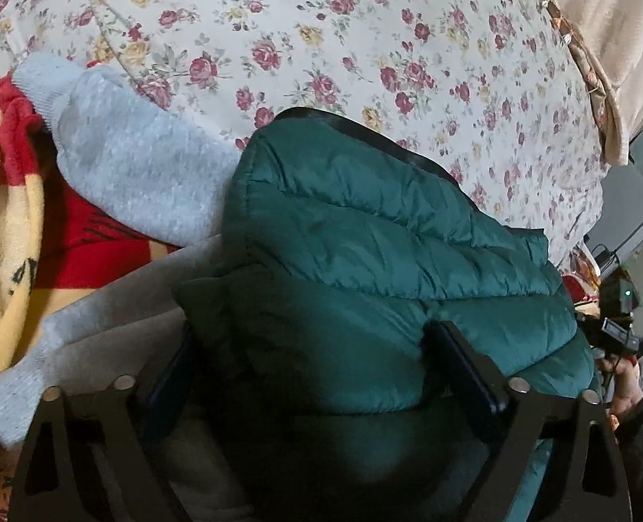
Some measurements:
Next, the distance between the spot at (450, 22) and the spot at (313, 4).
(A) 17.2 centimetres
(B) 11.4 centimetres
(A)
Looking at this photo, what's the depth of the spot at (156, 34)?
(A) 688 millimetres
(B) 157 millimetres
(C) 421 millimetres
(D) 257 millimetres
(B)
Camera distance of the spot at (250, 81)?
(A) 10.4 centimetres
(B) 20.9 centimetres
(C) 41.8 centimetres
(B)
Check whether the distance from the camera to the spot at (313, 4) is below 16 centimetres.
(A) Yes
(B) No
(B)
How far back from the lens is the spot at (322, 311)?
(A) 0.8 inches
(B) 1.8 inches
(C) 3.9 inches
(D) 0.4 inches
(C)
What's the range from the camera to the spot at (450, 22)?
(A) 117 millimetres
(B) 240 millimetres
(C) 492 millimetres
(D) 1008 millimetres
(B)
